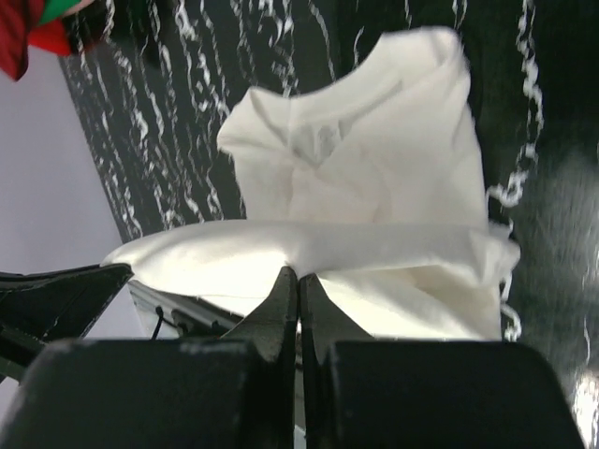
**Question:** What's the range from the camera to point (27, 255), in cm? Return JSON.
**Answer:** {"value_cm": 67.7}

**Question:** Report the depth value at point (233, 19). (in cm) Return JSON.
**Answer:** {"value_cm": 33.5}

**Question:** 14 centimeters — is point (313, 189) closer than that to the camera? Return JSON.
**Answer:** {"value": false}

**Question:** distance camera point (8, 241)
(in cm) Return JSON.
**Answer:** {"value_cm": 65.0}

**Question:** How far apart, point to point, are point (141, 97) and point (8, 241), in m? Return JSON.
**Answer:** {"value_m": 0.402}

